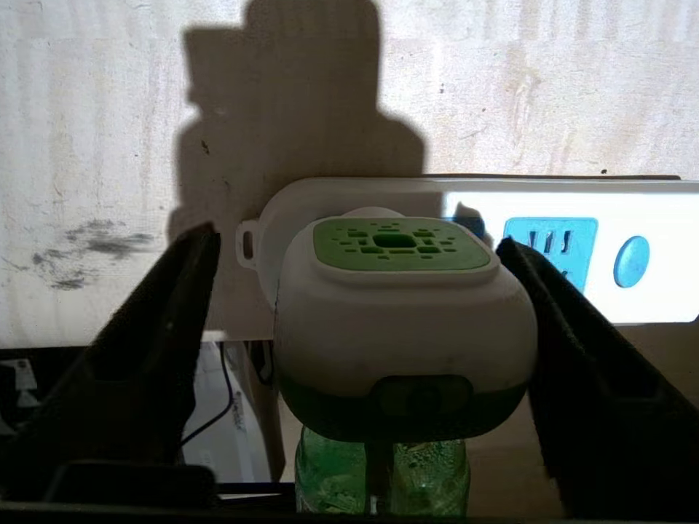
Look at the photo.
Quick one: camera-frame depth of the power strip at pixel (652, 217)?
17.1 centimeters

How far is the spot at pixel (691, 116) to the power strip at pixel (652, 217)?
5.2 centimeters

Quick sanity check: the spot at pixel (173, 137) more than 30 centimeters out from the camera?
No

